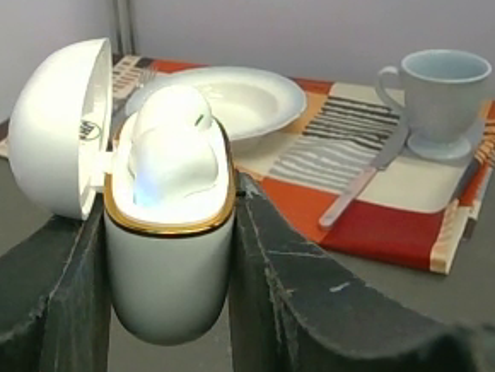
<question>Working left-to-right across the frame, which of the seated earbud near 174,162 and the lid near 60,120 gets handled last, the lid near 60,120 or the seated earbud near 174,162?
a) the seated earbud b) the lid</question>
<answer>a) the seated earbud</answer>
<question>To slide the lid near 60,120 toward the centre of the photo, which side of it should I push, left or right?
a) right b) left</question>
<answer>b) left</answer>
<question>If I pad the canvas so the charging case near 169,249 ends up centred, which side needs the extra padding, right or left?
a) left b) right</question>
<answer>a) left</answer>
